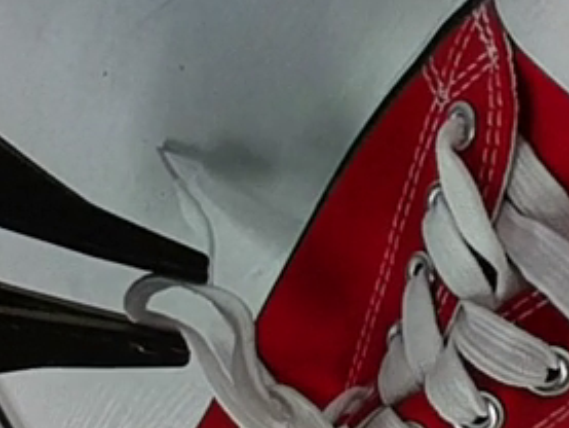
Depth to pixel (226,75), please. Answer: 221 millimeters
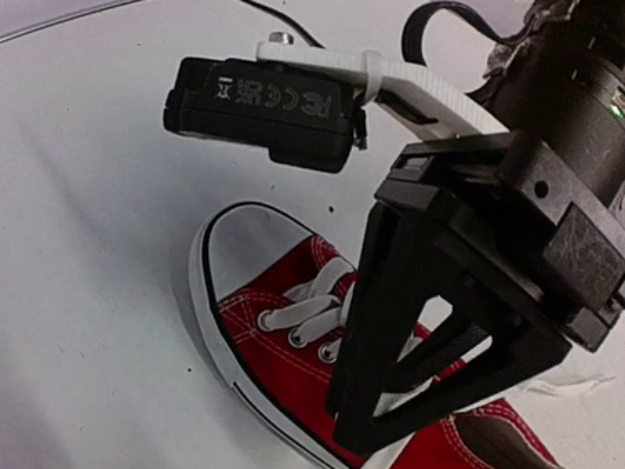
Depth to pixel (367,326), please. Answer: 135 millimeters
